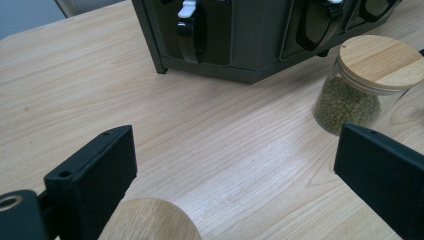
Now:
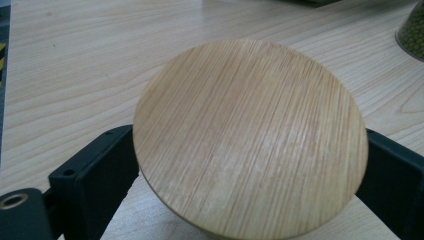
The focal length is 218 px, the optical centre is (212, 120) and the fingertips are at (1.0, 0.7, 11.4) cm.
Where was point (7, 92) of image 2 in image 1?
out of view
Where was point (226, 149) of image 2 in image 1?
out of view
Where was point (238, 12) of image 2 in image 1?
[186, 94]
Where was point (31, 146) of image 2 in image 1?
out of view
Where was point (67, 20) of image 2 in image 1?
[42, 114]
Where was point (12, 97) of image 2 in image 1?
out of view
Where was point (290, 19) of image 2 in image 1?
[229, 98]
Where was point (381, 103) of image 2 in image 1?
[295, 178]
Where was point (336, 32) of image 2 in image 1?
[266, 109]
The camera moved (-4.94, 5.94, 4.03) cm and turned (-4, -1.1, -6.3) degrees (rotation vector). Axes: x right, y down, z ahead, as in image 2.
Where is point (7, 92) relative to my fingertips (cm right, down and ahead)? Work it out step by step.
Match in image 1: out of view, so can't triangulate
Estimated depth ≈ 18.7 cm
Right of the camera ≈ -17.8 cm
Down from the camera ≈ -2.4 cm
From the fingertips = (right, down, depth) - fingertips = (-17.8, -2.4, 18.7) - (1.0, 0.7, 11.4) = (-18.8, -3.1, 7.3) cm
Between the fingers? no
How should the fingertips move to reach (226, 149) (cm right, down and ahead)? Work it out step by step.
Match in image 1: out of view, so can't triangulate
Estimated depth ≈ 6.7 cm
Right of the camera = (x - centre x) * depth / focal length = (226 - 212) * 6.7 / 218 = 0.4 cm
Down from the camera = (y - centre y) * depth / focal length = (149 - 120) * 6.7 / 218 = 0.9 cm
From the fingertips = (right, down, depth) - fingertips = (0.4, 0.9, 6.7) - (1.0, 0.7, 11.4) = (-0.6, 0.2, -4.7) cm
Between the fingers? maybe
